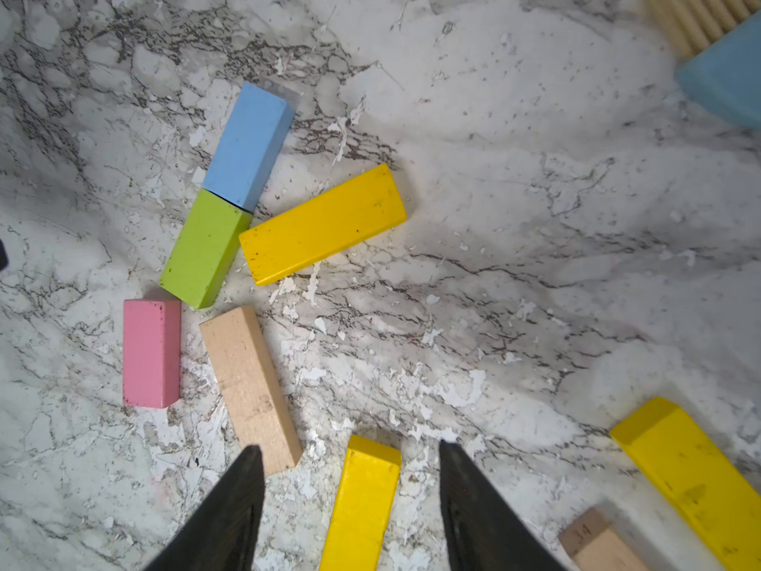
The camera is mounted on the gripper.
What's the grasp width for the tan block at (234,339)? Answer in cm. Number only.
3.2
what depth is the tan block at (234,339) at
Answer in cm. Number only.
18.5
